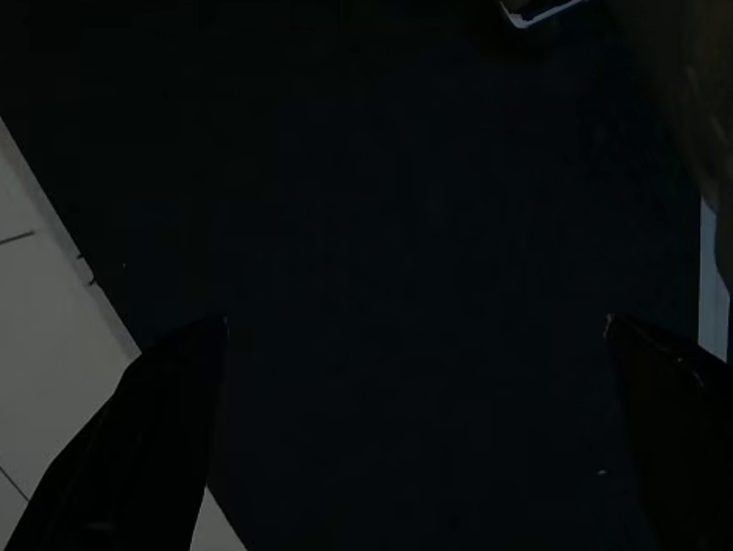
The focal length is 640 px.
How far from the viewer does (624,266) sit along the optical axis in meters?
0.604

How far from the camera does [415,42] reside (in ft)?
1.666

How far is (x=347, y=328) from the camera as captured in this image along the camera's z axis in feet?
2.047

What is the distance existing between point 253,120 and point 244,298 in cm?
16.9

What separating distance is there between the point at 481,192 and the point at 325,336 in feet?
0.673

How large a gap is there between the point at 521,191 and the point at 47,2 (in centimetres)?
41.3

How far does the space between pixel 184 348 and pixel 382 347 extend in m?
0.550

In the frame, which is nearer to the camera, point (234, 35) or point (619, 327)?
point (619, 327)

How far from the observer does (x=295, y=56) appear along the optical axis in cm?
50.9

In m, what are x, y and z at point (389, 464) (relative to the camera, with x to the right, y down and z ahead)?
(0.025, 0.209, 0.708)

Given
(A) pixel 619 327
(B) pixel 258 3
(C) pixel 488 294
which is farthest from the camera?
(C) pixel 488 294

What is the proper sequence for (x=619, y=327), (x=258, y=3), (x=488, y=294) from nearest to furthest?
(x=619, y=327) → (x=258, y=3) → (x=488, y=294)

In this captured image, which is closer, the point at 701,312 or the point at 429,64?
the point at 429,64

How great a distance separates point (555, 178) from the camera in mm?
564

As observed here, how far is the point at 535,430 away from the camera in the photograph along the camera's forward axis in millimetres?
694

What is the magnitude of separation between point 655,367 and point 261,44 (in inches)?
18.66

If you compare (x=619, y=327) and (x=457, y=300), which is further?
(x=457, y=300)

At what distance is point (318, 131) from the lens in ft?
1.762

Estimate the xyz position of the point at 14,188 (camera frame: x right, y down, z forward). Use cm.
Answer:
(-30.3, -7.6, 55.2)

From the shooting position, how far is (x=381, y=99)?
0.527 m

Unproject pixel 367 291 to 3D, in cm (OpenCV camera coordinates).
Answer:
(0.1, 1.4, 60.7)

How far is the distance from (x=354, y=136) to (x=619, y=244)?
271 millimetres

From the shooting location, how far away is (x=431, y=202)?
1.869ft
